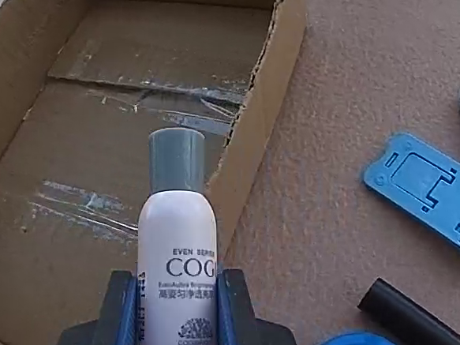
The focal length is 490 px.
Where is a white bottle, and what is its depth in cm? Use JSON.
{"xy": [179, 222], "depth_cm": 11.7}
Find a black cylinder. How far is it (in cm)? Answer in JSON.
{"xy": [390, 307], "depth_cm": 18.3}
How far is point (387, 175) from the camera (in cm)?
22.2
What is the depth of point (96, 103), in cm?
29.6
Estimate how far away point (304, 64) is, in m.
0.28
